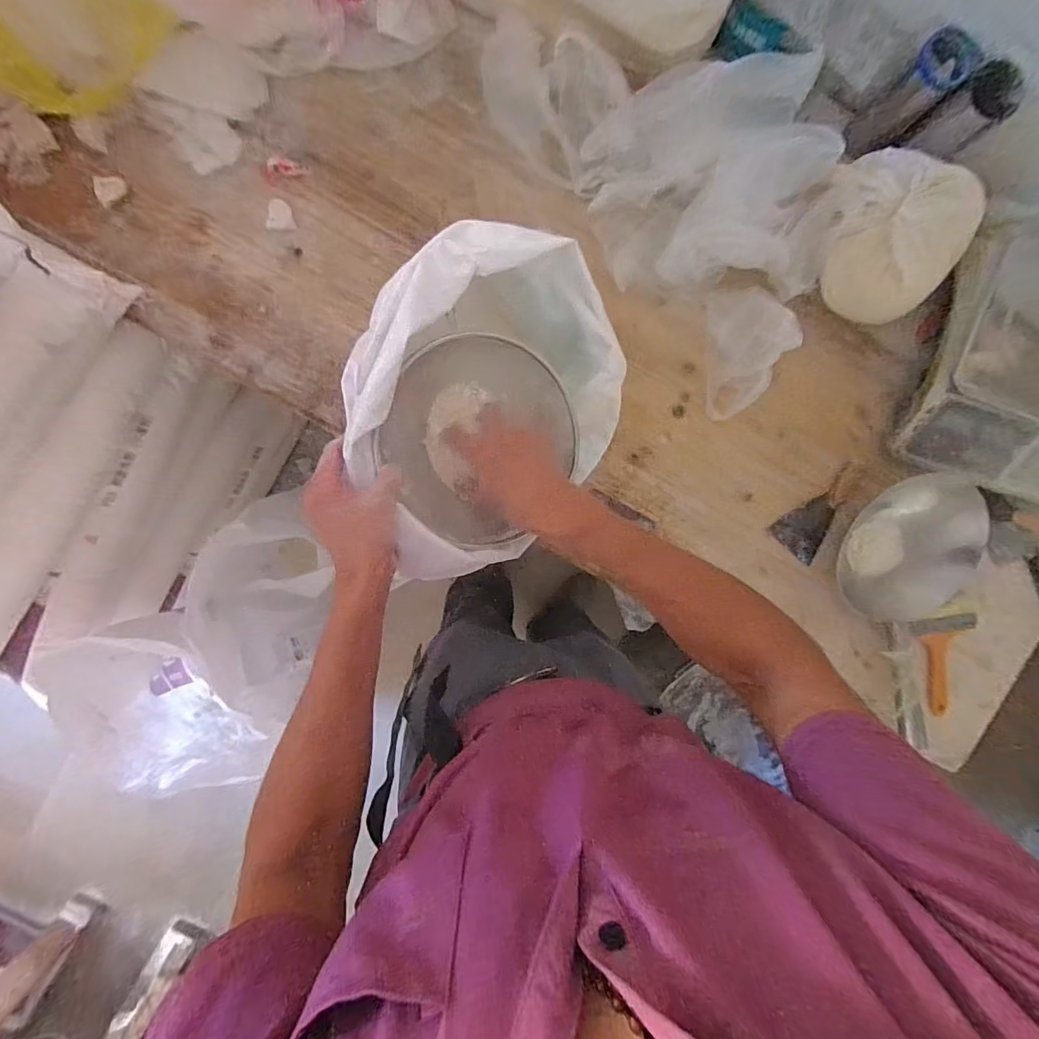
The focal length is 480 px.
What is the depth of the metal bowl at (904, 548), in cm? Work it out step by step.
Endpoints: (838, 550), (987, 550)
True span ≈ 23.1 cm
Span in pixels = 987 - 838 = 149 px
Distance from the camera = focal length × true span / span in pixels = 480 × 23.1 / 149 = 74.4 cm
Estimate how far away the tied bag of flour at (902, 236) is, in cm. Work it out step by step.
Endpoints: (887, 147), (887, 324)
True span ≈ 24.8 cm
Span in pixels = 324 - 147 = 177 px
Distance from the camera = focal length × true span / span in pixels = 480 × 24.8 / 177 = 67.3 cm
